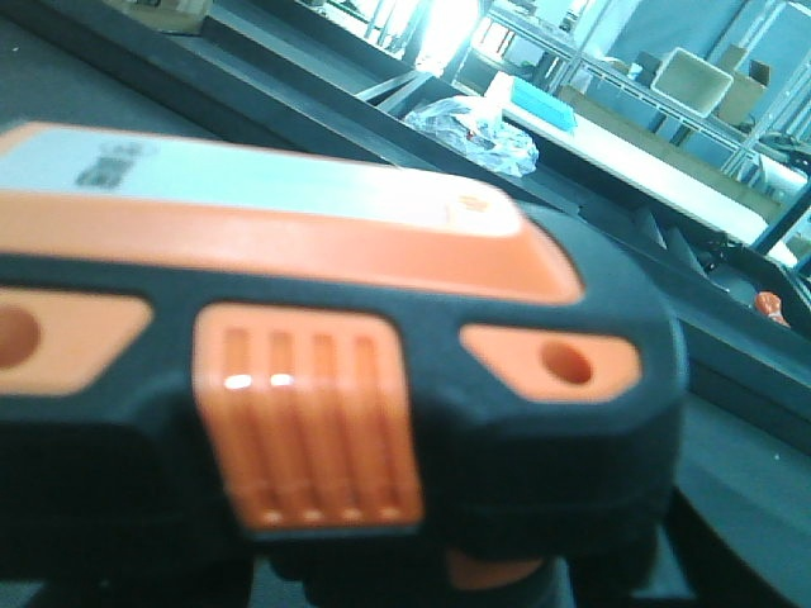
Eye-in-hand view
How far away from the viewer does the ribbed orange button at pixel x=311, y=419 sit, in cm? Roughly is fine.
6cm

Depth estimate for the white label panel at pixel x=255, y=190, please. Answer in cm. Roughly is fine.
8cm

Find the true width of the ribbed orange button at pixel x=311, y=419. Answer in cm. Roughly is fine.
2cm

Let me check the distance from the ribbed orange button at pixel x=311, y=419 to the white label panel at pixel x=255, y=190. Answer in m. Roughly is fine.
0.03m

